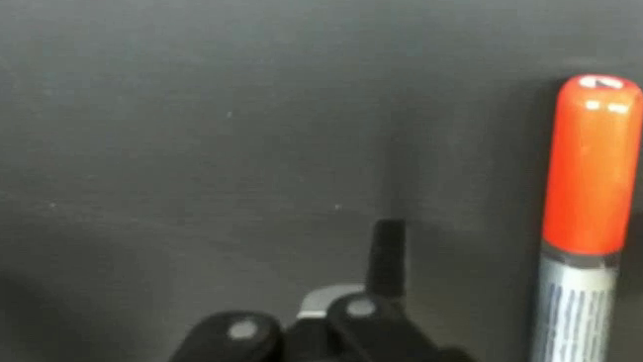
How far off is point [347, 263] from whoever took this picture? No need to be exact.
About 0.18 metres.

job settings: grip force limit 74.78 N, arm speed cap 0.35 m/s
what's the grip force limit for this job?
the grip force limit is 74.78 N.

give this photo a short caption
capped marker on a dark surface

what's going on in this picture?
a marker with an orange-red cap and a pale printed barrel lies on a dark grey surface, with part of a black gripper showing at the bottom.

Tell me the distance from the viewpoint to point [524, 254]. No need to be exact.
About 0.17 metres.

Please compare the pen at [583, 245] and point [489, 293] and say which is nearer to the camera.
The pen at [583, 245].

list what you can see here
marker, black gripper, dark grey surface

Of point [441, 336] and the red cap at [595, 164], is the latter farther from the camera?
Nope.

